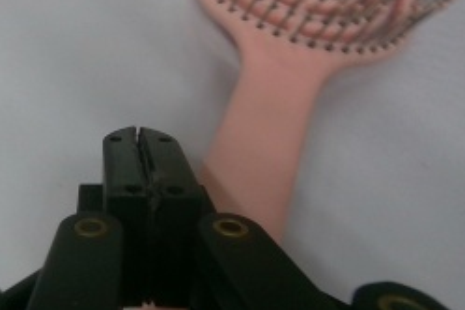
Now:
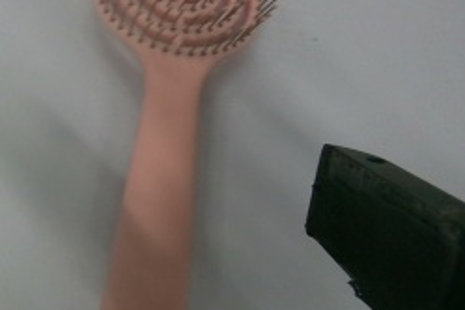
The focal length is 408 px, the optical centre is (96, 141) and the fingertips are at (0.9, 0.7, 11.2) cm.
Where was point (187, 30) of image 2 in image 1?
[310, 18]
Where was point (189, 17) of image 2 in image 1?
[315, 5]
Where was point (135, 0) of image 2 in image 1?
out of view
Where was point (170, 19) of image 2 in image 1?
[288, 2]
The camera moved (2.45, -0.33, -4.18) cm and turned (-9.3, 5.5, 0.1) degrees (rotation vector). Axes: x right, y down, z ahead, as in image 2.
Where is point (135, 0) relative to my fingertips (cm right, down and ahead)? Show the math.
Match in image 1: out of view, so can't triangulate
Depth ≈ 15.6 cm
Right of the camera = (x − centre x) × depth ÷ focal length = (135 − 96) × 15.6 ÷ 408 = 1.5 cm
Down from the camera = (y − centre y) × depth ÷ focal length = (0 − 141) × 15.6 ÷ 408 = -5.4 cm
Offset = (right, down, depth) − fingertips = (1.5, -5.4, 15.6) − (0.9, 0.7, 11.2) = (0.6, -6.1, 4.4) cm
Between the fingers? no
